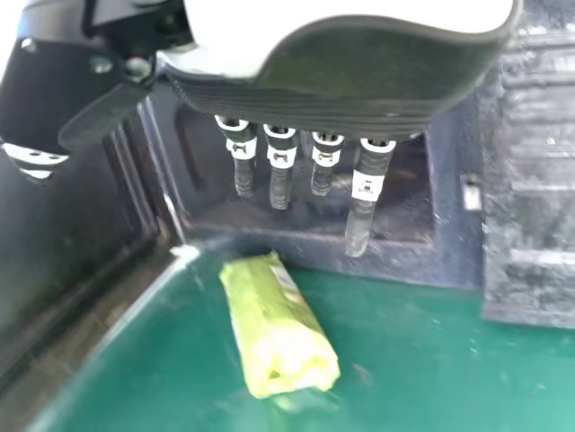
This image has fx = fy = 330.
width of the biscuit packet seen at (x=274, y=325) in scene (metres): 0.054
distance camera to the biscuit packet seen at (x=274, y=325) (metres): 0.185
